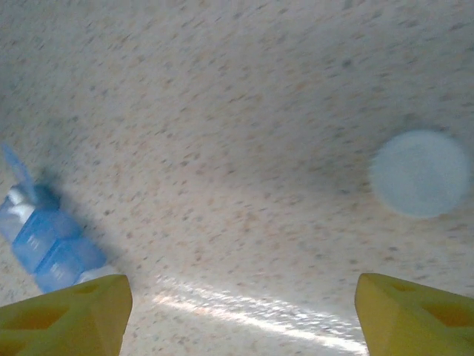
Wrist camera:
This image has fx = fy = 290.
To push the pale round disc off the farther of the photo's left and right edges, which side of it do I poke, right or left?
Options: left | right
right
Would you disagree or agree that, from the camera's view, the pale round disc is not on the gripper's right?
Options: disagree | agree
disagree
